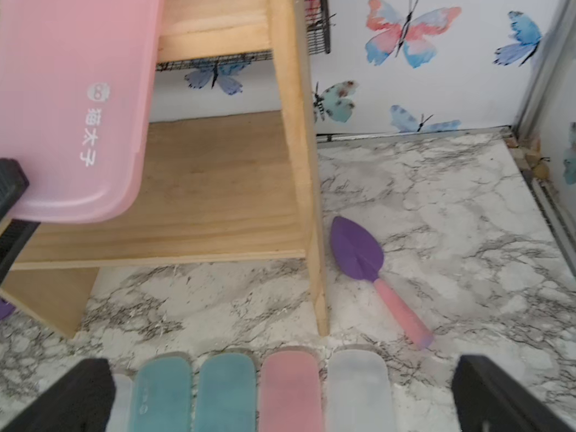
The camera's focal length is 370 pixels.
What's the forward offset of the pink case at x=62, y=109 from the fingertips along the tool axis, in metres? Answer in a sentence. Depth-wise, along the approach, the pink case at x=62, y=109 lies in front of the fingers by 0.102 m.
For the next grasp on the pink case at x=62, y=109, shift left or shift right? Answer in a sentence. Relative to my fingers, the pink case at x=62, y=109 is on my left.
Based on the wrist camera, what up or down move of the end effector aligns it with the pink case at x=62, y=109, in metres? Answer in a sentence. In gripper coordinates, the vertical delta from the gripper's pointing axis to the pink case at x=62, y=109 is 0.036 m up.
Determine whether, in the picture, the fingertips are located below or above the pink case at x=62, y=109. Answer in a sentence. The fingertips appear below the pink case at x=62, y=109 in the picture.
